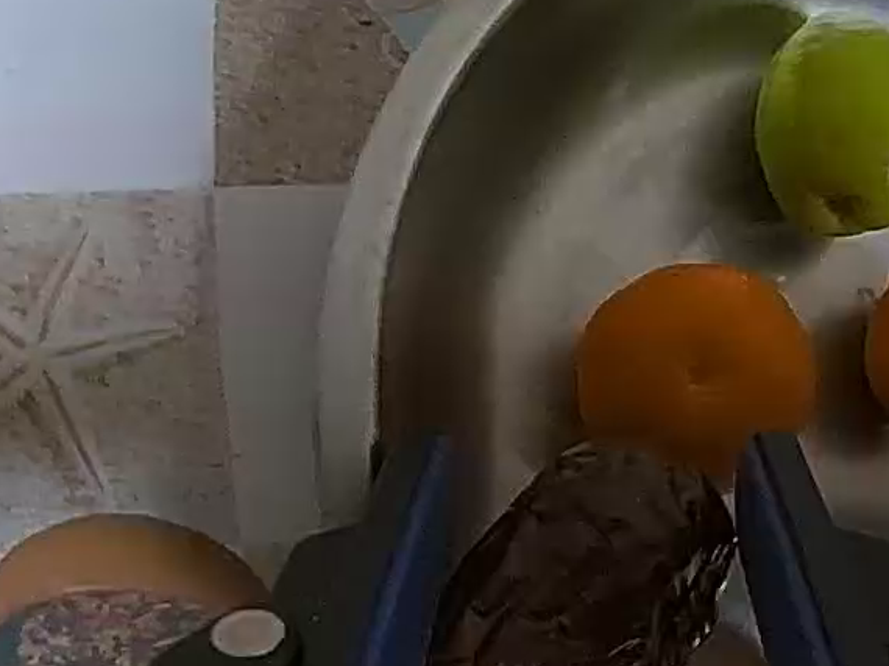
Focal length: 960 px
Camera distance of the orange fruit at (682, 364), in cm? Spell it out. fifteen centimetres
